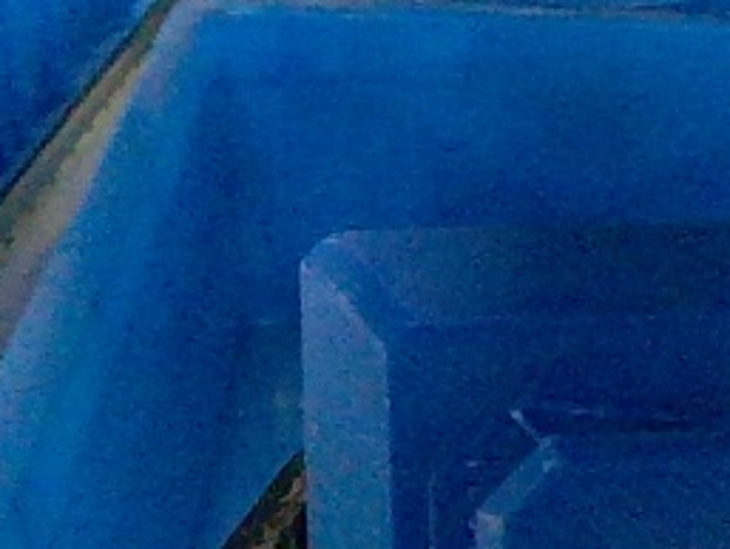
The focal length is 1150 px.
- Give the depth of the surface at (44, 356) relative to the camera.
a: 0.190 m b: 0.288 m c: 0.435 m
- b
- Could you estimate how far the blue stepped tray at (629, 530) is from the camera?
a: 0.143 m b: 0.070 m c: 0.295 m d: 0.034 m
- b
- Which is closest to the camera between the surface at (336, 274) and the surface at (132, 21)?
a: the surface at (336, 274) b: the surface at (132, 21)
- a
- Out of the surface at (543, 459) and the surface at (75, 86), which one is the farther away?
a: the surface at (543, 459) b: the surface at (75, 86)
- b
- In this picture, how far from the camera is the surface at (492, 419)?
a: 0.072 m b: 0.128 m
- a
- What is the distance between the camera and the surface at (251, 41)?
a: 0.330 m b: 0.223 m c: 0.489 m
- c
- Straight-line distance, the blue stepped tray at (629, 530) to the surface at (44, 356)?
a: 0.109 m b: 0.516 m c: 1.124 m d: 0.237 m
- d
